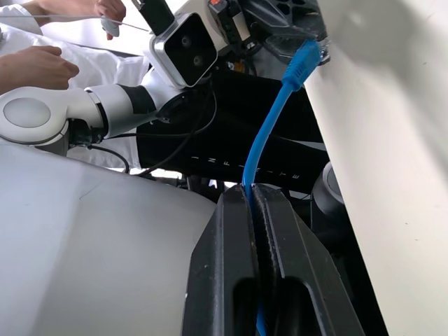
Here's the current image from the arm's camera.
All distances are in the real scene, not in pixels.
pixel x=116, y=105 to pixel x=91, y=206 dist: 14.0 cm
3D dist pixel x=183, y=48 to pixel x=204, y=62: 2.1 cm
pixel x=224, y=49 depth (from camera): 23.3 cm
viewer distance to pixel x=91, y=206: 21.1 cm
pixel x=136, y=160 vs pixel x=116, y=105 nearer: pixel x=116, y=105
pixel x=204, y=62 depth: 22.1 cm
